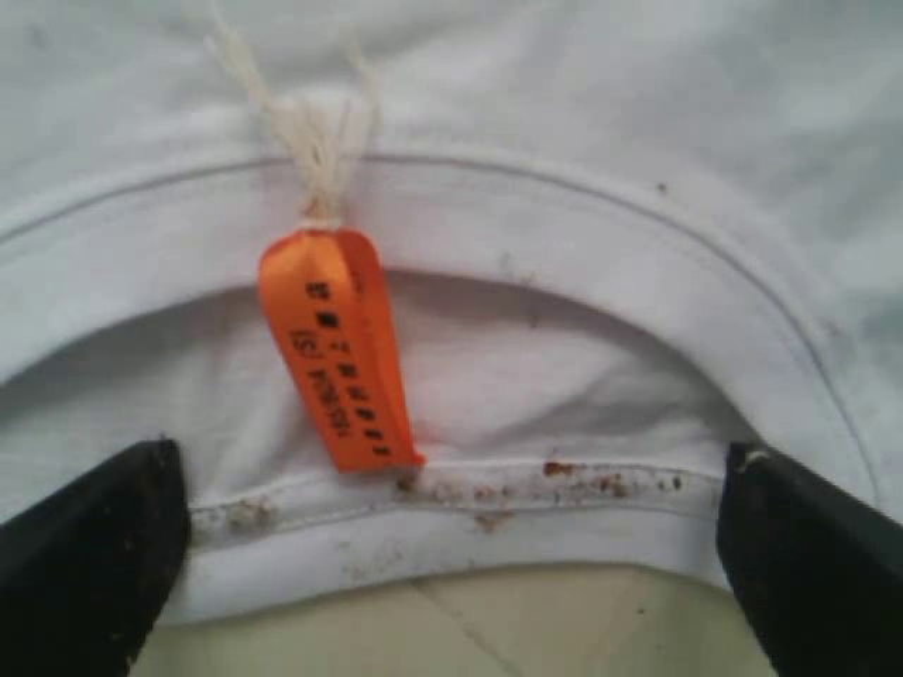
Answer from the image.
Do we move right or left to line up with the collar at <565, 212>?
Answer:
right
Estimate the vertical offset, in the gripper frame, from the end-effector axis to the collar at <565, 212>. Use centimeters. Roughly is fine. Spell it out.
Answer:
up by five centimetres
